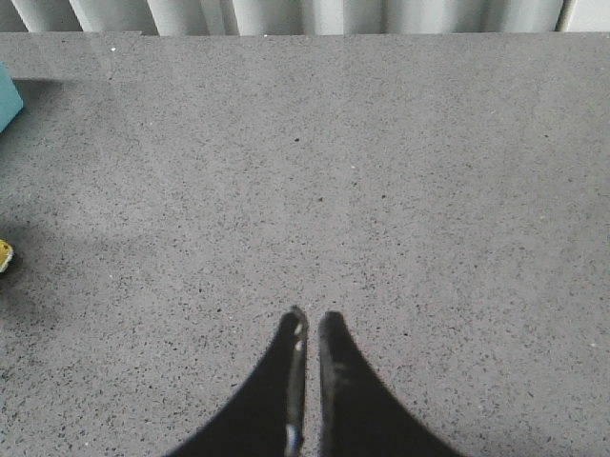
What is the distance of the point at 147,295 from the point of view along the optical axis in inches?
15.28

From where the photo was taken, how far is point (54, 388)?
13.53 inches

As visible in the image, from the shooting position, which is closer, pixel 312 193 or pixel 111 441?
pixel 111 441

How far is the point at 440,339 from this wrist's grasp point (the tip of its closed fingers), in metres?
0.25

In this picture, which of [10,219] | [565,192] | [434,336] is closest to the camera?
[434,336]

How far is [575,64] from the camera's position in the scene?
531 millimetres

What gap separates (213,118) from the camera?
1.746 feet

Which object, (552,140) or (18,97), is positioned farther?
(18,97)

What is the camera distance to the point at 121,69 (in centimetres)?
61.1

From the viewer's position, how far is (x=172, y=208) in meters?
0.45

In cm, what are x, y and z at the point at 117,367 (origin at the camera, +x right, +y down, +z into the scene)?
(-14.2, 11.1, 35.0)

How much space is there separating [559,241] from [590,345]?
0.09 m

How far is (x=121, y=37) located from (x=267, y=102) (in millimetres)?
276

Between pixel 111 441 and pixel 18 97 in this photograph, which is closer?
pixel 111 441

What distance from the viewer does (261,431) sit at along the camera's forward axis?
0.07 meters

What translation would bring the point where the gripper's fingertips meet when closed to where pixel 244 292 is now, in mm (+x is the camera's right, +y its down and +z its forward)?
(-53, 29, 264)

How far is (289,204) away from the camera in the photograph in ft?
1.44

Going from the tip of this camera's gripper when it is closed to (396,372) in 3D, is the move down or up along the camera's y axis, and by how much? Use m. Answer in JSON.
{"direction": "down", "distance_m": 0.077}

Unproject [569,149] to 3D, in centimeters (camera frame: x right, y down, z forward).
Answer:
(24.9, -6.6, 45.0)

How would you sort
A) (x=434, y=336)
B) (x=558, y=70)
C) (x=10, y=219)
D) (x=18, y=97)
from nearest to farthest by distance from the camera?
1. (x=434, y=336)
2. (x=10, y=219)
3. (x=558, y=70)
4. (x=18, y=97)

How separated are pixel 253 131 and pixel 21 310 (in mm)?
274

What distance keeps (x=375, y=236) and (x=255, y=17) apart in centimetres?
38.5

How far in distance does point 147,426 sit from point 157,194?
0.22 meters

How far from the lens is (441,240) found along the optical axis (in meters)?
0.40

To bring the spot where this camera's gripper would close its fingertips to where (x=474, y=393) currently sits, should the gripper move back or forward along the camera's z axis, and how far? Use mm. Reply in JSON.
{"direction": "forward", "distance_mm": 199}

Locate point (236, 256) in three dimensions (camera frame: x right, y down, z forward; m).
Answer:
(-0.062, 0.033, 0.405)

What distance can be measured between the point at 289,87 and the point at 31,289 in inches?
13.47
